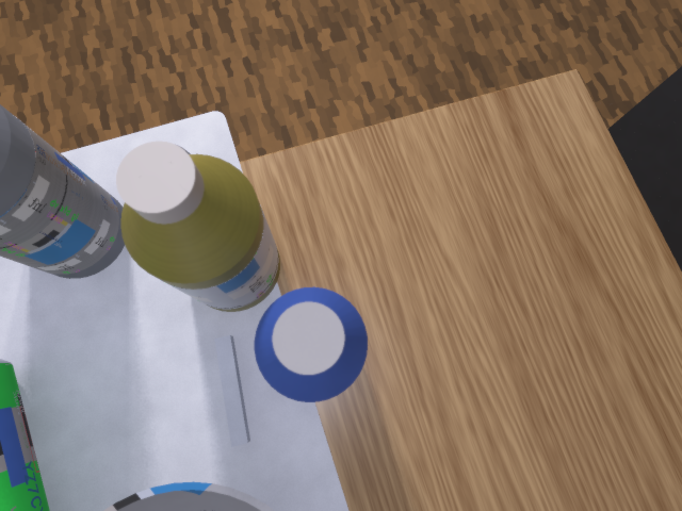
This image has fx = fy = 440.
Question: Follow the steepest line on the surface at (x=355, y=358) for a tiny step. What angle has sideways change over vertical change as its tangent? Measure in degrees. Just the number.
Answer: 32

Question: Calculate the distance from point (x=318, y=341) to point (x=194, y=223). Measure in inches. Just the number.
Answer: 2.8

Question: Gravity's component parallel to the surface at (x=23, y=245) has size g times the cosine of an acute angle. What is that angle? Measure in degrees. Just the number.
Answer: 0

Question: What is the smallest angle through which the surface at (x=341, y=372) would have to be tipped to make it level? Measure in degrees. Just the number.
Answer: 58

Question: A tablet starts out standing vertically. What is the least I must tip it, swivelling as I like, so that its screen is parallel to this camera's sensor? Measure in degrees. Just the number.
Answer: 75

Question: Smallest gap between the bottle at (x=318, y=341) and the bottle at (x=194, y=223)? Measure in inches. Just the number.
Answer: 0.9

